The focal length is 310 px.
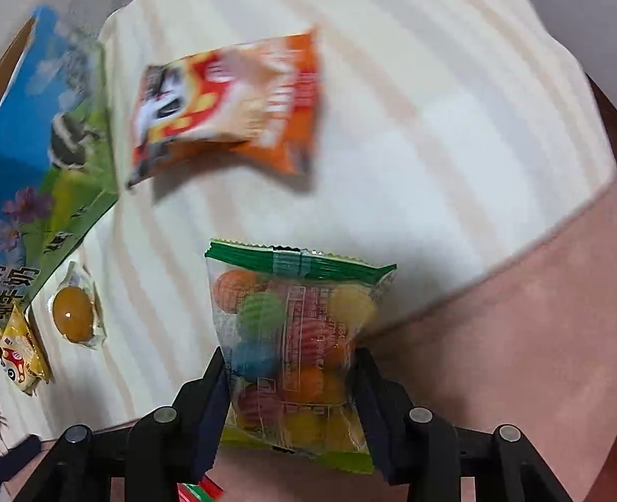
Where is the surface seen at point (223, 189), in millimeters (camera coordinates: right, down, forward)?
(-42, -31, 150)

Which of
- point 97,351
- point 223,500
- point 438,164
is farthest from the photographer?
point 97,351

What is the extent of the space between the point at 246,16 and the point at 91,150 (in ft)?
0.477

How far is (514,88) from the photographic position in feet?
0.363

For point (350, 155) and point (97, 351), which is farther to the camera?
point (97, 351)

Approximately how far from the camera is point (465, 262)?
0.381 feet

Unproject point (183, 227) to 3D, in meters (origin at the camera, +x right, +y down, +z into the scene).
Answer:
(-0.066, -0.013, 0.155)

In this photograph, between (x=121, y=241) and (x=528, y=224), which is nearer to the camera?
(x=528, y=224)

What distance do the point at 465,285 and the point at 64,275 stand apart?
11.19 inches

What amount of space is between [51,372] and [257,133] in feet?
0.927

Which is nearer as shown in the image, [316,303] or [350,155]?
[316,303]

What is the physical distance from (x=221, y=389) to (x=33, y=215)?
7.30 inches

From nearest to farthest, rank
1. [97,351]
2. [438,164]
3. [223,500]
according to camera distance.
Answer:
[438,164], [223,500], [97,351]

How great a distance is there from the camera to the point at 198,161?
0.518ft

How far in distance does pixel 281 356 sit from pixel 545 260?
4.79 inches

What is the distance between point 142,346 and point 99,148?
0.483 ft

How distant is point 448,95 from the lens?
4.75 inches

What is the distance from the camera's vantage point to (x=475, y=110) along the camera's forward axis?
4.55 inches

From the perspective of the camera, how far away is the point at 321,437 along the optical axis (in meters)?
0.097

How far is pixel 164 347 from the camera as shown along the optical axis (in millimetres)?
157

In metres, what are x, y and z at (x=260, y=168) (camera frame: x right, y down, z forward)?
(-0.023, -0.040, 0.146)

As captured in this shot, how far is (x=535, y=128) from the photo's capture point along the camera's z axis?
0.107m

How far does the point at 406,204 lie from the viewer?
12.4cm
